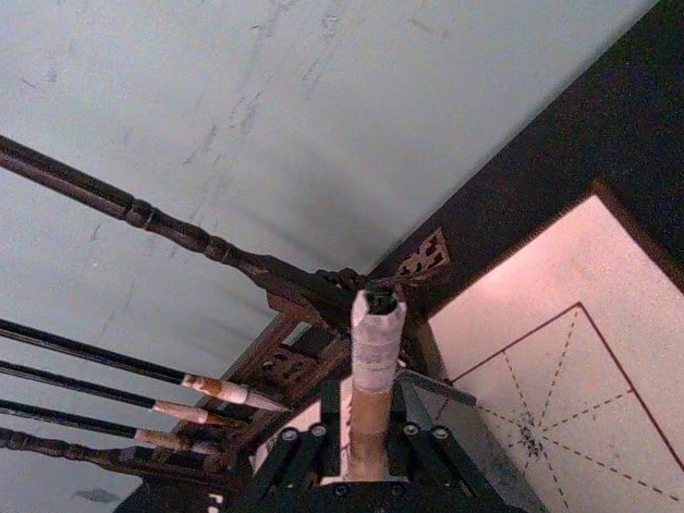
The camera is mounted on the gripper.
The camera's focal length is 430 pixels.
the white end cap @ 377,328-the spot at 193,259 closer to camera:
The white end cap @ 377,328.
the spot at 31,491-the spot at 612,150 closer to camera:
The spot at 612,150.
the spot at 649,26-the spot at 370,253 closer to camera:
The spot at 649,26.
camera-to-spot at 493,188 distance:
31.4 centimetres.
